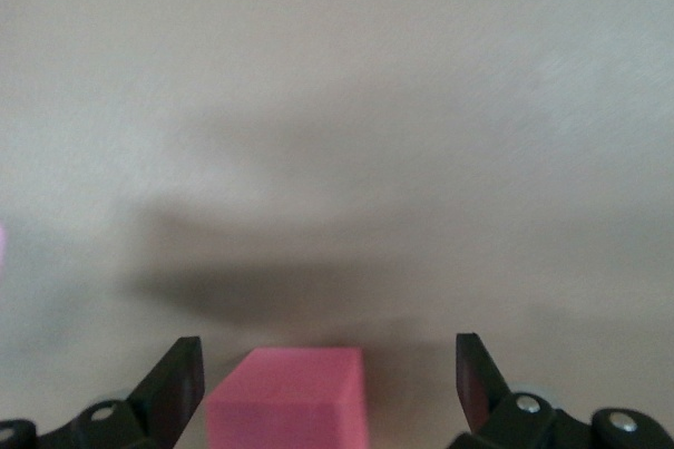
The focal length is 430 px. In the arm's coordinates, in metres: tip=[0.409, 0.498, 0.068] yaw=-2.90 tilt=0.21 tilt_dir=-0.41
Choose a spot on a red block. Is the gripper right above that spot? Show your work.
Red block: pixel (287, 397)
Where the gripper would land: (361, 293)
Error right in the picture ~ -0.017 m
Error up in the picture ~ -0.022 m
Picture right, in the arm's axes = (cos(yaw), sin(yaw)) = (cos(-2.90), sin(-2.90)) = (-0.971, -0.239)
Picture up, in the arm's axes = (-sin(yaw), cos(yaw)) = (0.239, -0.971)
Move = error right * picture right + error up * picture up = -0.017 * (-0.971, -0.239) + (-0.022) * (0.239, -0.971) = (0.011, 0.025) m
Target = tip + move = (0.409, 0.498) + (0.011, 0.025) = (0.420, 0.523) m
Length of the move = sqrt(0.011**2 + 0.025**2) = 0.027 m
Lined up (within 0.02 m)? 0.027 >= 0.02, so no
